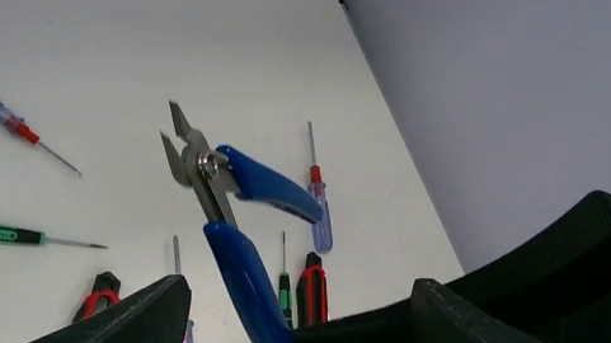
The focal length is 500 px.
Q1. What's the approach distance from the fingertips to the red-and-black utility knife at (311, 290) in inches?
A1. approximately 7.8 inches

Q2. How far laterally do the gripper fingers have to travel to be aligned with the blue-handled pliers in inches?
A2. left: 0.7 inches

